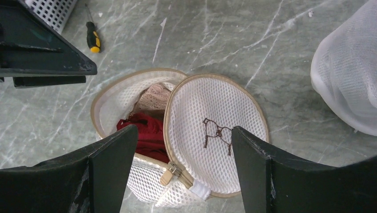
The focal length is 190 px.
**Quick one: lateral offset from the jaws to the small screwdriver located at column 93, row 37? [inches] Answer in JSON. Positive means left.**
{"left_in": 8.2}

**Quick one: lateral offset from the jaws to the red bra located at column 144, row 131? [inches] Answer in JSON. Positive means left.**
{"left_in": 1.9}

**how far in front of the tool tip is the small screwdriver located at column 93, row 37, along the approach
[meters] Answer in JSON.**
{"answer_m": 0.296}

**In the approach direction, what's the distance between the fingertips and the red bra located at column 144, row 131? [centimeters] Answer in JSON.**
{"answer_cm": 3.7}

